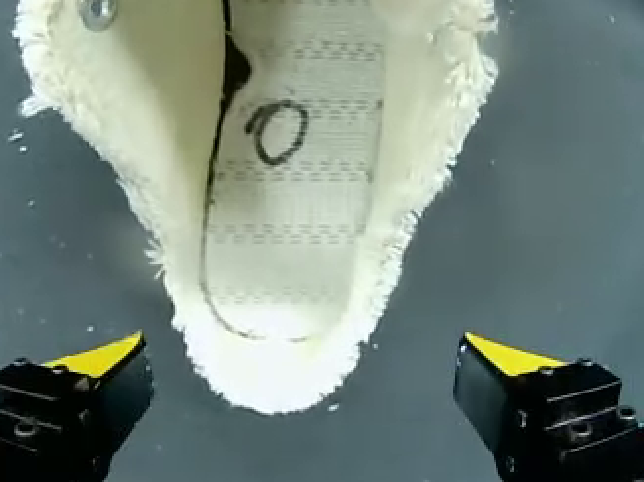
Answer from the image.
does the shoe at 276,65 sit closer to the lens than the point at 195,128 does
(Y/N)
N
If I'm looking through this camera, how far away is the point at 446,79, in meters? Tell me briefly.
Depth: 0.072m.
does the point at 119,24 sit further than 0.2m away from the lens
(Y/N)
N
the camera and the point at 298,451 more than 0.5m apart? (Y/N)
N
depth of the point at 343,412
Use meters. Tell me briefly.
Roughly 0.194m from the viewpoint.
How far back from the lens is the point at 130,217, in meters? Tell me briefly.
Somewhere near 0.161m.
